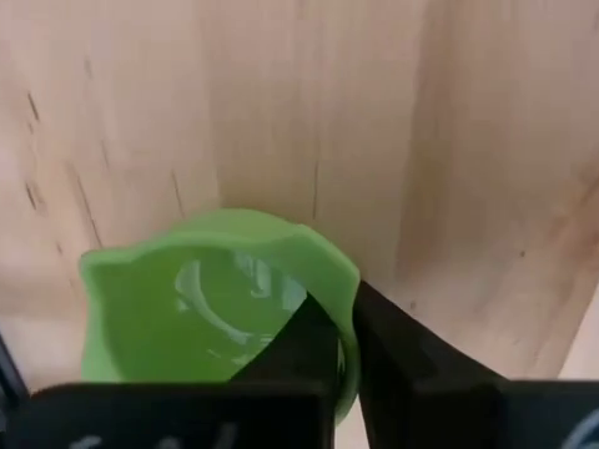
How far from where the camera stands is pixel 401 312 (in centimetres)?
8.3

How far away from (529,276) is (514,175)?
2.6 cm

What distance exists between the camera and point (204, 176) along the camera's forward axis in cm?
9.6

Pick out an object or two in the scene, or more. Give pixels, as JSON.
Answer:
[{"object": "single green cup", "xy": [212, 317]}]

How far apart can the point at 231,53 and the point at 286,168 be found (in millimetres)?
26

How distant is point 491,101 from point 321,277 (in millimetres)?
48

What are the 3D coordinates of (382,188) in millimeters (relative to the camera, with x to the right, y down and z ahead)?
(18, -8, 88)

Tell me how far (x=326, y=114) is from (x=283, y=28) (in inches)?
0.70

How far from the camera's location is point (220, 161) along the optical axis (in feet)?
0.304

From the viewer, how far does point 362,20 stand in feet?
0.238

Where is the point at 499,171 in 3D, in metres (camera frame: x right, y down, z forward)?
(0.041, -0.011, 0.082)

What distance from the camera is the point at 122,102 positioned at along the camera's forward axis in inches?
3.54

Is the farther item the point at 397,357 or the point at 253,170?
the point at 253,170

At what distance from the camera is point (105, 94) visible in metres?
0.090

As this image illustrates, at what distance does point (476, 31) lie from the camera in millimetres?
70

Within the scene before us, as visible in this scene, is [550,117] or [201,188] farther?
[201,188]

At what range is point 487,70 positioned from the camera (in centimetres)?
7.3

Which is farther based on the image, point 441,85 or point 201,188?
point 201,188
